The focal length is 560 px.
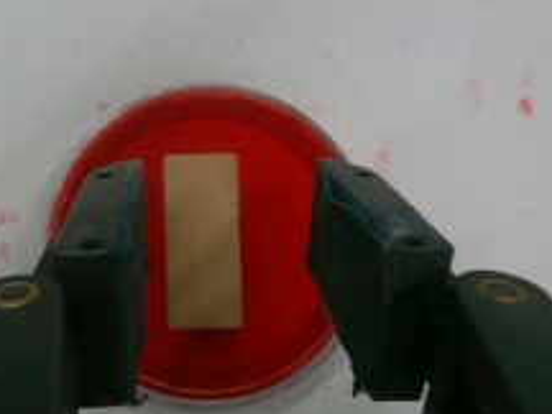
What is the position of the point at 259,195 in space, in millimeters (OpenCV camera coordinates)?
(-4, -3, 138)

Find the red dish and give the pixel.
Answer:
[200,249]

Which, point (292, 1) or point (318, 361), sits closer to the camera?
point (318, 361)

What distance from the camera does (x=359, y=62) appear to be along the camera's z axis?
160mm

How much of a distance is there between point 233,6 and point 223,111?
0.127ft

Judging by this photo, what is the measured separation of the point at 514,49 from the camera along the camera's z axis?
0.542ft

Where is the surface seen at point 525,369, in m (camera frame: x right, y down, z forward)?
(0.028, 0.018, 0.065)

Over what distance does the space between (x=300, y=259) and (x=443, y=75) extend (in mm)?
68

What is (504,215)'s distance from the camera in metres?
0.156

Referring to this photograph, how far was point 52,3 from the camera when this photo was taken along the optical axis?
0.155 metres

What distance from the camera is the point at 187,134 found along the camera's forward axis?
0.459 ft

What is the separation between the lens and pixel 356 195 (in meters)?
0.094

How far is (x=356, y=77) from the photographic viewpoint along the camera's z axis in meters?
0.160

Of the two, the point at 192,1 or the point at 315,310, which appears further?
the point at 192,1

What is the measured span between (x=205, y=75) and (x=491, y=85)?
0.078 meters

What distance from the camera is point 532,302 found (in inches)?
3.08

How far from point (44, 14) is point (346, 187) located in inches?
4.31
